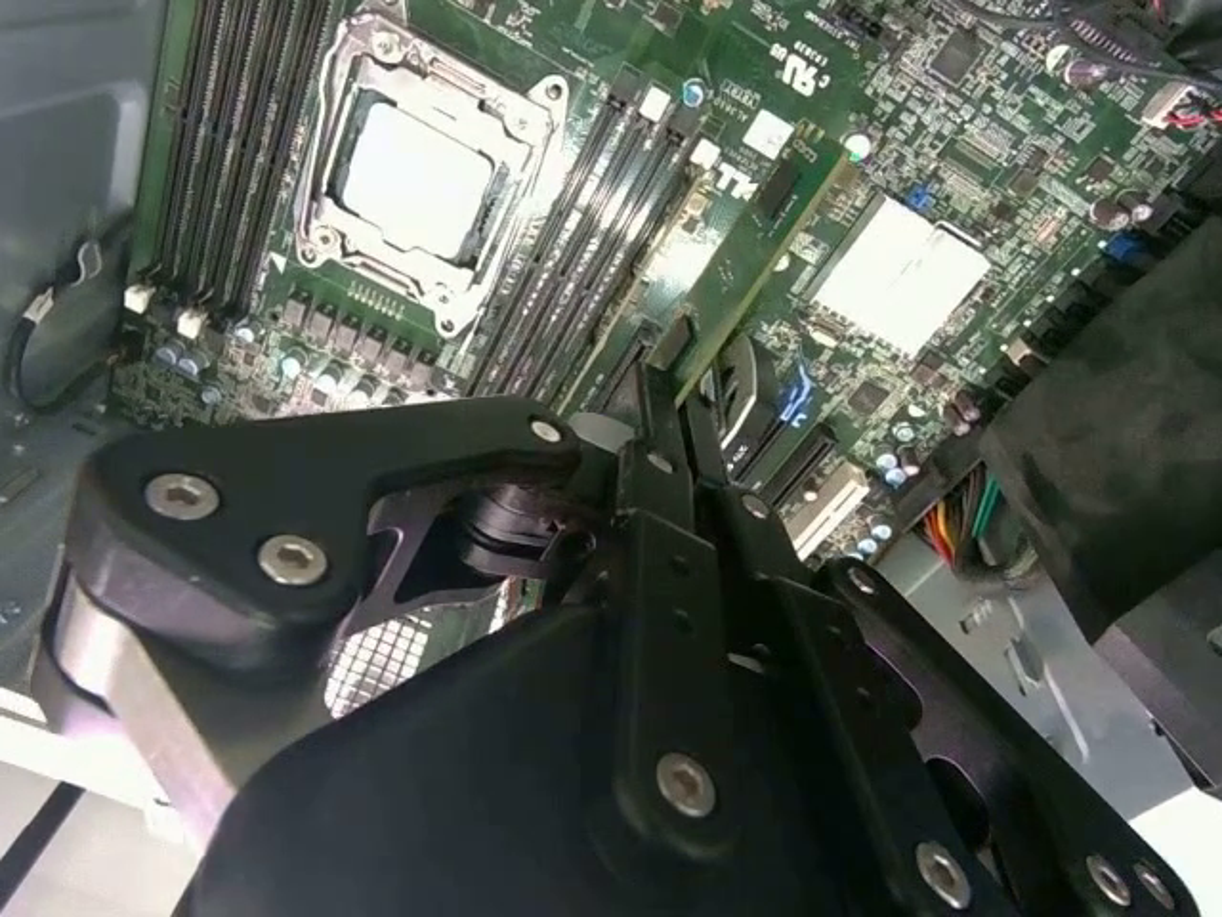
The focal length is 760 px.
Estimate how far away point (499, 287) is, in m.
0.28
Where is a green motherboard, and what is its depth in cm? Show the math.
Position in the image: (863, 186)
Edge pixels: (149, 139), (1046, 308)
Size in the image = √((1046 − 149)² + (308 − 139)²) = 913 px
Physical size ≈ 31.9 cm
Distance from the camera = focal length × physical size / size in the image = 760 × 31.9 / 913 = 26.6 cm
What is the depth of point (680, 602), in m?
0.09
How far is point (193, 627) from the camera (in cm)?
6.6
